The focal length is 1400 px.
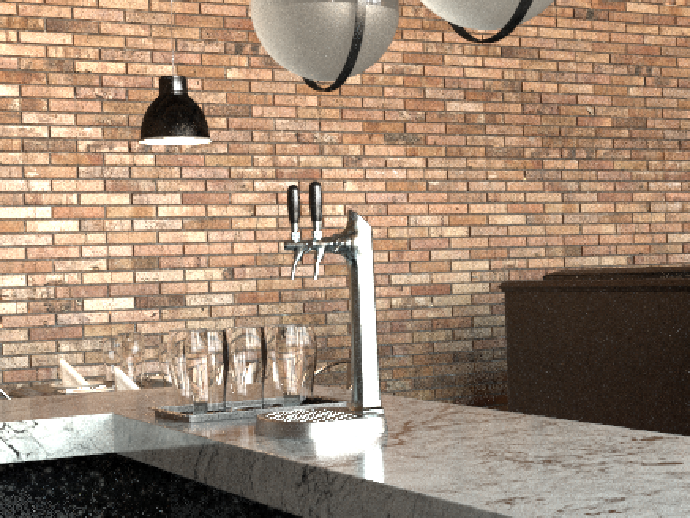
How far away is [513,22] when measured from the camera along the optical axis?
8.19 feet

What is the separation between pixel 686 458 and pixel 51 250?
19.3 feet

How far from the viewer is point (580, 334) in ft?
22.5

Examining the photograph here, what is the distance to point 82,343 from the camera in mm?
7861

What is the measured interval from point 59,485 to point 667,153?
6609mm

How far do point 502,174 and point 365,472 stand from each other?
6.76 meters

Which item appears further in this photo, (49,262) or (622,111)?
(622,111)

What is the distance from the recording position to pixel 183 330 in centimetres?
349

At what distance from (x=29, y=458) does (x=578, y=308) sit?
382cm

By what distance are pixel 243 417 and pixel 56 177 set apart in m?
4.72

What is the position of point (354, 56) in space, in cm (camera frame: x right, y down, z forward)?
(2, -45, 312)

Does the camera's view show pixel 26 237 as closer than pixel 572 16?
Yes

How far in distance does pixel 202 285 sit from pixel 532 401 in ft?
6.80

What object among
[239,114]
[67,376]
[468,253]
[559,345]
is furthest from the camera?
[468,253]

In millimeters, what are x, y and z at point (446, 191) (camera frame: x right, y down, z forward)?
(638, -423, 8834)

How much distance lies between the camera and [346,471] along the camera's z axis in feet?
7.84

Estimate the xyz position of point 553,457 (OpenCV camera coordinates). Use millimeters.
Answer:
(365, 349, 2434)

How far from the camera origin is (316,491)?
248cm

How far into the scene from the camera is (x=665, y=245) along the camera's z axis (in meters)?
9.53

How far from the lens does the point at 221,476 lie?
292 centimetres

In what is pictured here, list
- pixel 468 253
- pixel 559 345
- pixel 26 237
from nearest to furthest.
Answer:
pixel 559 345 → pixel 26 237 → pixel 468 253

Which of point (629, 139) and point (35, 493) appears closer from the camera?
point (35, 493)

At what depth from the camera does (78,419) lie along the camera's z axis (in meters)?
3.61
